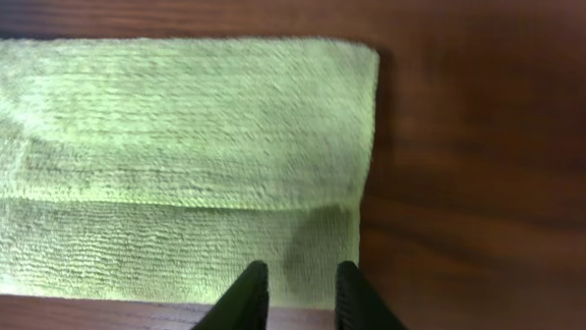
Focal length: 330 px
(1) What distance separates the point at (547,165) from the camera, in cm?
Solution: 13.9 centimetres, roughly.
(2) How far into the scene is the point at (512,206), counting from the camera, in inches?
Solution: 5.4 inches from the camera.
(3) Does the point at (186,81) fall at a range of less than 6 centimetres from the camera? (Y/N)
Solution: N.
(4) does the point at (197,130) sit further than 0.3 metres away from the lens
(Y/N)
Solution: N.
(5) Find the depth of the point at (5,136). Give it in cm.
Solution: 14.2 centimetres from the camera.
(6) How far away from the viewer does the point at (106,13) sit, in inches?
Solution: 7.1 inches from the camera.
